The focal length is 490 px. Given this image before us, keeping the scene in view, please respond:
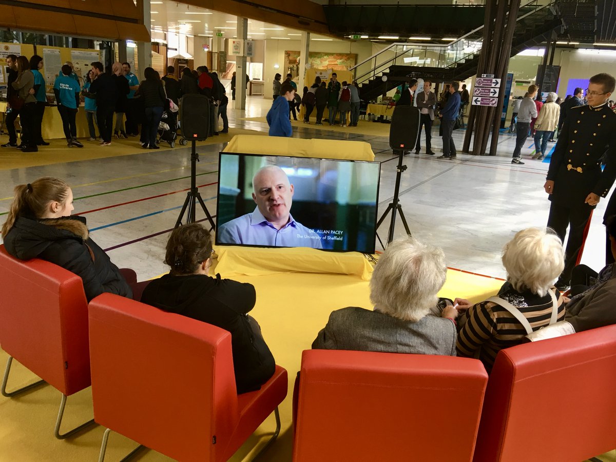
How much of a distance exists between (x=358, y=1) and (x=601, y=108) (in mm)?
18929

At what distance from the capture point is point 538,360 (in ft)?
4.97

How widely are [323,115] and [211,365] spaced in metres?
16.3

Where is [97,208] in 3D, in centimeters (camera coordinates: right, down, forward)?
(-237, -25, 549)

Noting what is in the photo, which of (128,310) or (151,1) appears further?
(151,1)

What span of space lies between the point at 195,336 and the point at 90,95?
8.96m

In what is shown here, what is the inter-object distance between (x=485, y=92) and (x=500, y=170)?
75.4 inches

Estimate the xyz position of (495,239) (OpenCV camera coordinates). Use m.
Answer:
(2.05, 0.10, 5.31)

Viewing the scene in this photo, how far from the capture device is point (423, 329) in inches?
64.9

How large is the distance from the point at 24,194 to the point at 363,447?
1.81 meters

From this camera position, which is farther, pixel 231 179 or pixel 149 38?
pixel 149 38

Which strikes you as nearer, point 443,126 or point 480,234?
point 480,234

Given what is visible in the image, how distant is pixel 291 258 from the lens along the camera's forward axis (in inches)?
153

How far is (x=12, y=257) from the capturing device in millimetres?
2033

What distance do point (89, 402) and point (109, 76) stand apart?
7.82m

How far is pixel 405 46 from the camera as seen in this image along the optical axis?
17.7 m

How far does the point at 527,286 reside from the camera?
196 cm

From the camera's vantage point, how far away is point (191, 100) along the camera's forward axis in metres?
4.14

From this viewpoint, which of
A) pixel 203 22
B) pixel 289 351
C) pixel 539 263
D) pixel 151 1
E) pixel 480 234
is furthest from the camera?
pixel 203 22

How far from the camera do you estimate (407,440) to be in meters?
1.52

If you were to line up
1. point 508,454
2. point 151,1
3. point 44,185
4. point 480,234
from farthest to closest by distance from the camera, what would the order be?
point 151,1, point 480,234, point 44,185, point 508,454

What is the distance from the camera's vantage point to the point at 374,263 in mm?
4105

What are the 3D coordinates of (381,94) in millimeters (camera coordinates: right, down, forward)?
(2849, -5271, 18844)
